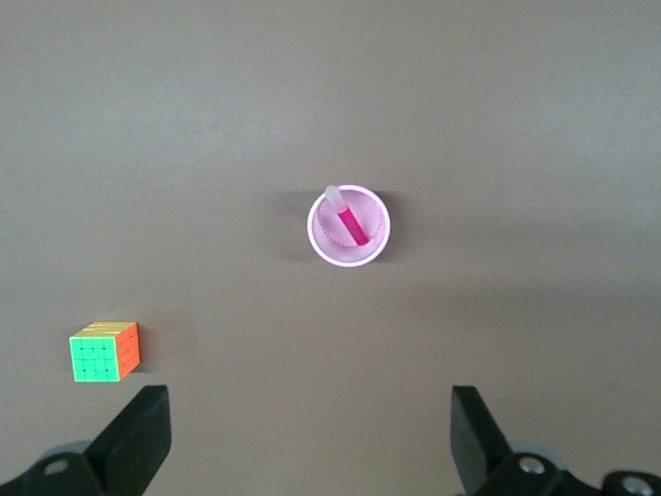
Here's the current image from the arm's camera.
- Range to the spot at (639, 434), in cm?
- 64.3 cm
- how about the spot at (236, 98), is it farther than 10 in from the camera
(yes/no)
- Yes
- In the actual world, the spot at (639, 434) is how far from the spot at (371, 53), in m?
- 0.621 m
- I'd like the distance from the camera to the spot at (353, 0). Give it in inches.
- 22.5 in
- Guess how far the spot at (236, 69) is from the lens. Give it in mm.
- 594 mm
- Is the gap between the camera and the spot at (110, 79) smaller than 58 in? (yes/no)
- Yes
